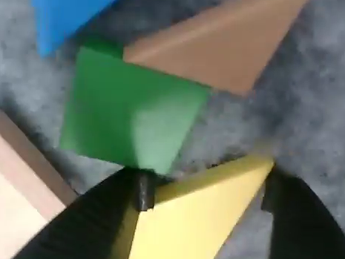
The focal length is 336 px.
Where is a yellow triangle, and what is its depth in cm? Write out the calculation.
Position in the image: (185, 236)
Opposite edges: (159, 188), (228, 236)
Size in pixels = sqrt((228 - 159)^2 + (236 - 188)^2) = 84 px
Actual size ≈ 3.4 cm
Depth = focal length * actual size / size in pixels = 336 * 3.4 / 84 = 13.6 cm
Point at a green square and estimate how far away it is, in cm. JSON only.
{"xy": [130, 114], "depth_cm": 10.3}
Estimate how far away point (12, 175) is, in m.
0.11
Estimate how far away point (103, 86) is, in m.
0.10
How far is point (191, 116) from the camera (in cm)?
10.2
